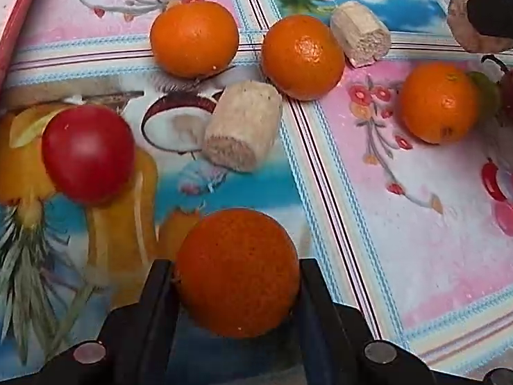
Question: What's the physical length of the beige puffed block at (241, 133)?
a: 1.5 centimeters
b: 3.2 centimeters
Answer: b

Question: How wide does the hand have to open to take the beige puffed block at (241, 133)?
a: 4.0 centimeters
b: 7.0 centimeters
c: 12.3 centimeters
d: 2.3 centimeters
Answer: d

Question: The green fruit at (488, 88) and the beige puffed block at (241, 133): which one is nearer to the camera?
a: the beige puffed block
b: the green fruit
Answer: a

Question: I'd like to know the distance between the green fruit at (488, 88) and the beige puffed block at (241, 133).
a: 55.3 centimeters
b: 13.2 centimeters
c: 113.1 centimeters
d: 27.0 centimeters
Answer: b

